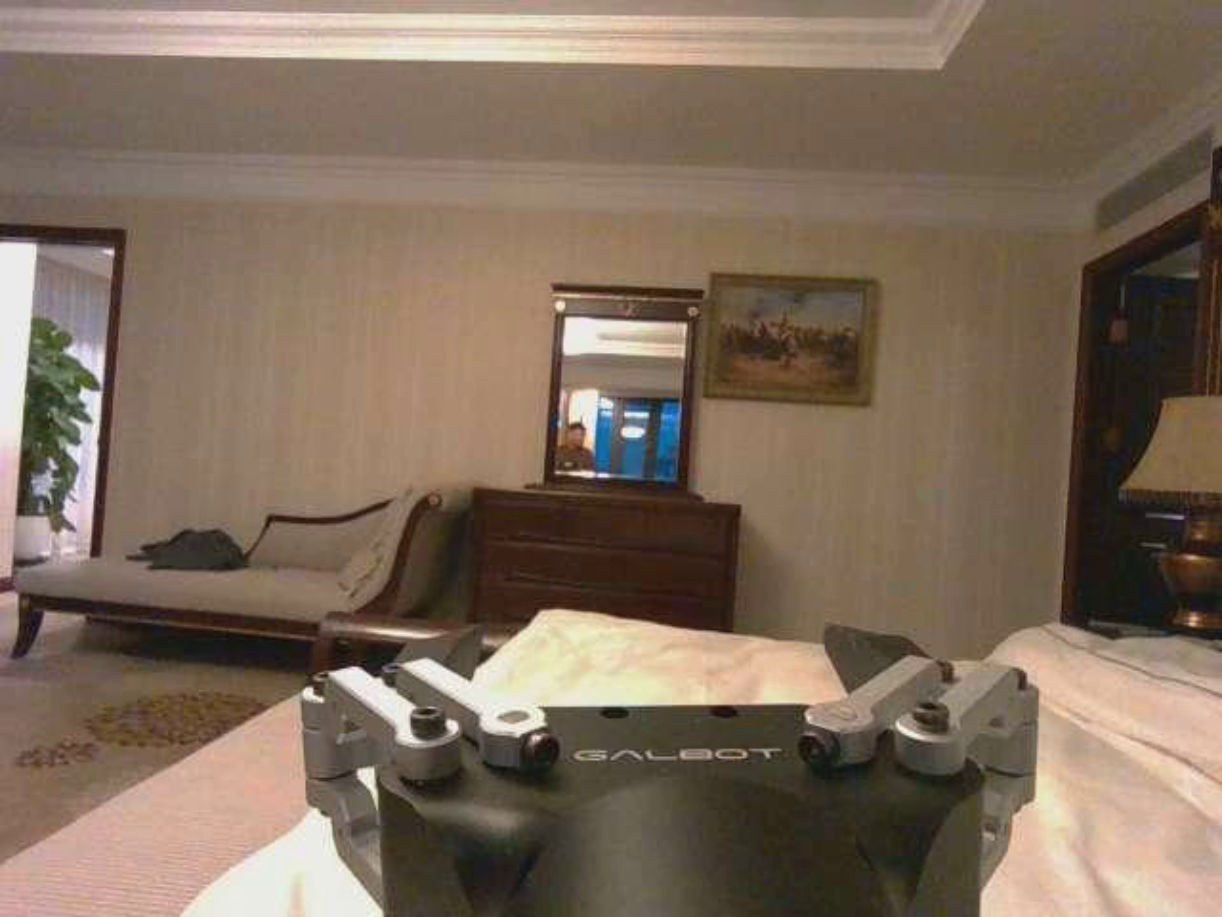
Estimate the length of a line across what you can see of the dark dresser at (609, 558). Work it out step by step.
Actual size ≈ 109.2 cm
Edge pixels: (473, 553), (735, 563)
Size in pixels = √((735 - 473)² + (563 - 553)²) = 262 px
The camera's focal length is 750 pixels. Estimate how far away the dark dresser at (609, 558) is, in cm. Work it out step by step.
Depth = focal length × actual size / size in pixels = 750 × 109.2 / 262 = 312.6 cm
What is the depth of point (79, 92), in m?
3.157
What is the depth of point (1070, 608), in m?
3.291
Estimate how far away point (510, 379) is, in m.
3.632
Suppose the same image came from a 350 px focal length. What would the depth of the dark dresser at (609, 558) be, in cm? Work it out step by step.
Depth = focal length × actual size / size in pixels = 350 × 109.2 / 262 = 145.9 cm
